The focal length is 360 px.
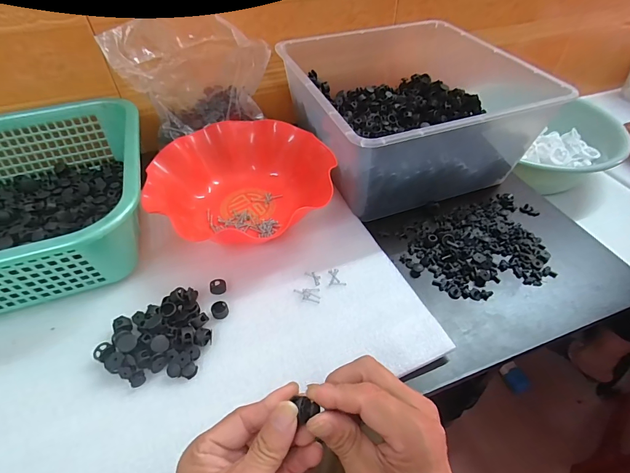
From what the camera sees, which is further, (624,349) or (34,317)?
(624,349)

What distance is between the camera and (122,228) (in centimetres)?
37.8

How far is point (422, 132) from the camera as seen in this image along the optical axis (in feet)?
1.194

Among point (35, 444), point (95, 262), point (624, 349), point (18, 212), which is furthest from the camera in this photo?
point (624, 349)

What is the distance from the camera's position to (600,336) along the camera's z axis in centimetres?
103.4

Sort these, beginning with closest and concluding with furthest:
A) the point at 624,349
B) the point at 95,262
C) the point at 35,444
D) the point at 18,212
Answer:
the point at 35,444
the point at 95,262
the point at 18,212
the point at 624,349

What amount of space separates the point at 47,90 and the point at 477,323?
61.4 cm

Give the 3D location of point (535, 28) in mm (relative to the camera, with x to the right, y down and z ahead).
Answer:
(508, -478, 818)

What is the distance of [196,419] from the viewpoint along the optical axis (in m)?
0.307

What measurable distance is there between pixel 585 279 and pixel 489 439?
2.624 ft

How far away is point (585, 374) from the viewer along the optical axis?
1.085 meters

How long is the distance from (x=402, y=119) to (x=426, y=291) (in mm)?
310

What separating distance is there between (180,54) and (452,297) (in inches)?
19.01

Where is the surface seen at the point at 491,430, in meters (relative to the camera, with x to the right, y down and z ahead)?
(0.500, 0.548, 1.007)

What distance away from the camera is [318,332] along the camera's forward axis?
1.175ft

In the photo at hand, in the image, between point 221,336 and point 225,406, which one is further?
point 221,336

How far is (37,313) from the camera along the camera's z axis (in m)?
0.380

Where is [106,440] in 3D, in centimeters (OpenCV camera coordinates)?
(-17.2, 16.8, 29.4)

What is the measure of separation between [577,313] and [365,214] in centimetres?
25.7

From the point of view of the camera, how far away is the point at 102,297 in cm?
39.0

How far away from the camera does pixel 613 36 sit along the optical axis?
0.800 meters

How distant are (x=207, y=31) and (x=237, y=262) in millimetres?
325

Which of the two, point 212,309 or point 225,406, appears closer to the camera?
point 225,406
